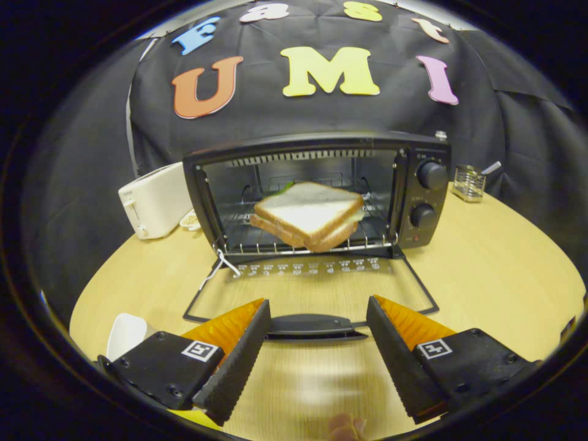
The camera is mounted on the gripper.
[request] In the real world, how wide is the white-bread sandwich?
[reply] 12.7 cm
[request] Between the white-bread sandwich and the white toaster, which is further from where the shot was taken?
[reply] the white toaster
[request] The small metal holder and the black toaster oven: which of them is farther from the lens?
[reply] the small metal holder
